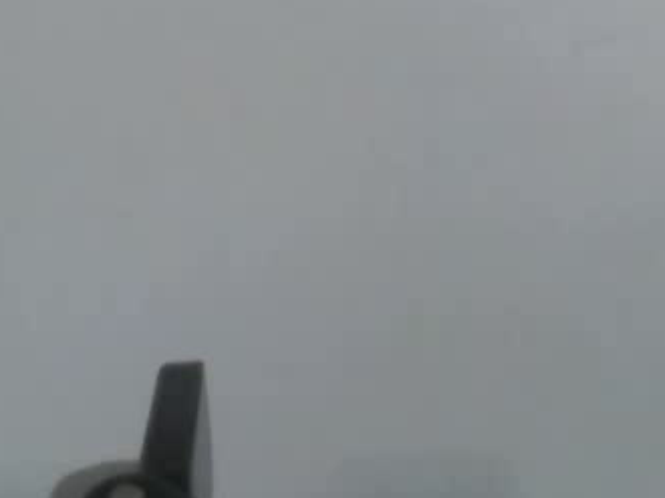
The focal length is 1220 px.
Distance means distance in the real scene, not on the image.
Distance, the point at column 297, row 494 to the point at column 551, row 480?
6.3 centimetres.

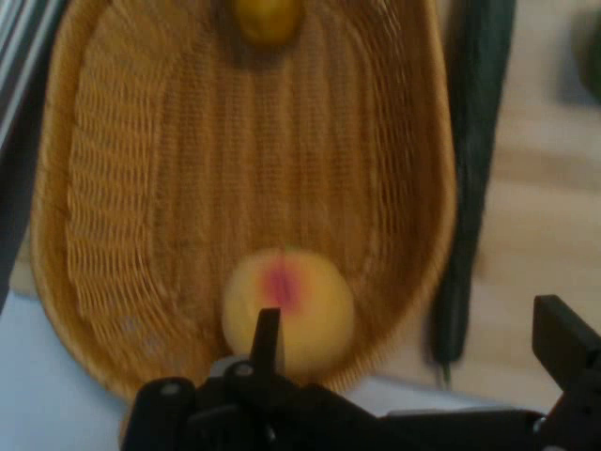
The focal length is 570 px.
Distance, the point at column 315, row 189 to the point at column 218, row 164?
7.8 centimetres.

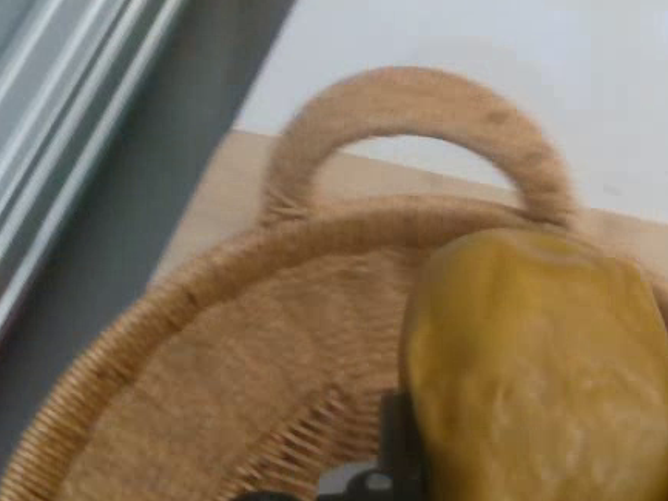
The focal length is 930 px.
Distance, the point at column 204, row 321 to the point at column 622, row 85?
21.1 centimetres.

